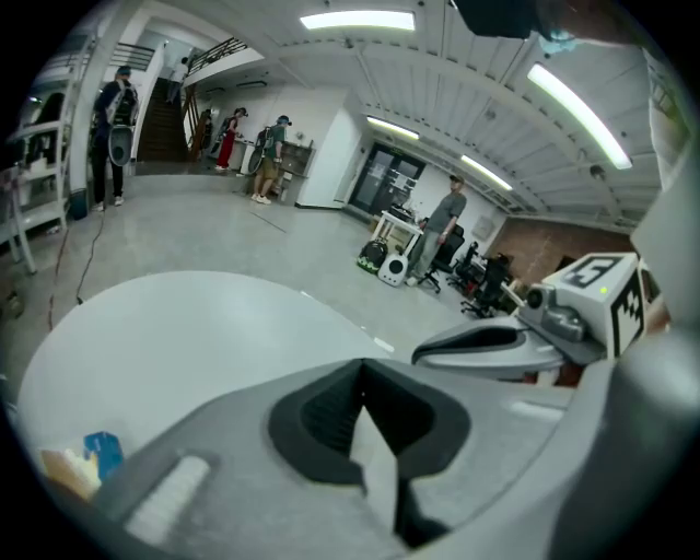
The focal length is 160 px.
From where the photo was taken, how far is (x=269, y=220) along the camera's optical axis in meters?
2.10

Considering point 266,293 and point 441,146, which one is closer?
point 266,293

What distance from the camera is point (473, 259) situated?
3.75 meters

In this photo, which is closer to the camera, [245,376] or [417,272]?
[245,376]

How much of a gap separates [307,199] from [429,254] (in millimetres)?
2675

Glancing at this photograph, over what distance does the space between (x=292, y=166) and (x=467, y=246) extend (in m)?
5.03

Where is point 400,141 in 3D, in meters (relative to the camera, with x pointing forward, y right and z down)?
(3.556, 1.197, -3.616)

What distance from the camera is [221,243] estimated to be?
126.1 centimetres

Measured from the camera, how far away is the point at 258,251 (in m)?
1.44

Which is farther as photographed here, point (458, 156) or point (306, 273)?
point (458, 156)

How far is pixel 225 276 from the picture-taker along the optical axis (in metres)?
0.21

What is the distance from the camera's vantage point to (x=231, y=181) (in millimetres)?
2318

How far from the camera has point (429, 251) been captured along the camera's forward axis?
2167 mm

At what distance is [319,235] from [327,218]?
125.6 cm

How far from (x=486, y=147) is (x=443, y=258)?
233.9 cm

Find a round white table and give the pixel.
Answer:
[186,339]

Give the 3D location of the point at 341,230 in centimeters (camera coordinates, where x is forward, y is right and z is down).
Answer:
(315.8, -26.8, -94.1)

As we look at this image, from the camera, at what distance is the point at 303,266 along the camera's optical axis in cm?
156.8
